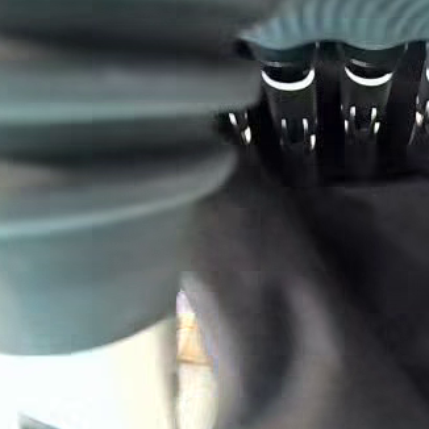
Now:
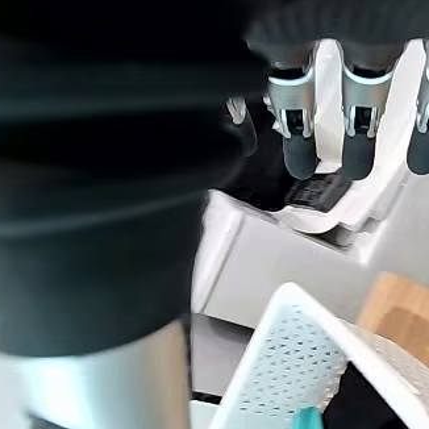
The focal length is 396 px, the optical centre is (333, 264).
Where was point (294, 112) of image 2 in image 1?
on the gripper
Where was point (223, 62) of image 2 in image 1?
on the gripper
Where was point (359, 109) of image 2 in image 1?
on the gripper
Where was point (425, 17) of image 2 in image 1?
on the gripper
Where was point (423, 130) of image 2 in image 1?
on the gripper
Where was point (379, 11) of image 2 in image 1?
on the gripper
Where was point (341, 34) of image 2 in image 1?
on the gripper
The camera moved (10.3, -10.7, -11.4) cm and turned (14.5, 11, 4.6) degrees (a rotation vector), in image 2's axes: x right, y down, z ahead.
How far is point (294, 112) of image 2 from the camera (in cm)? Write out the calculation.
Match in image 1: it moves with the camera, so can't triangulate
Depth by eye ≈ 14.8 cm
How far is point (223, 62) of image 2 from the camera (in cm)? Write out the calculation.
Match in image 1: it moves with the camera, so can't triangulate
Depth by eye ≈ 5.1 cm
